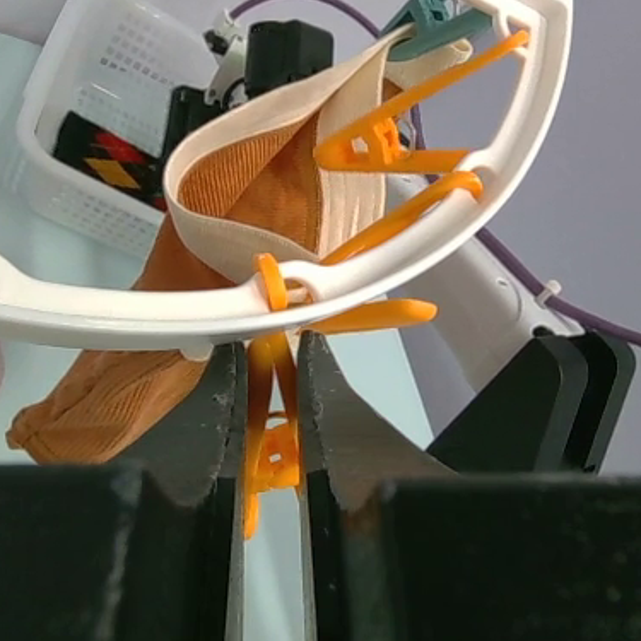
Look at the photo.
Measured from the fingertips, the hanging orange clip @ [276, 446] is 19 mm away.
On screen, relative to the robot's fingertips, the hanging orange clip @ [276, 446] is lower.
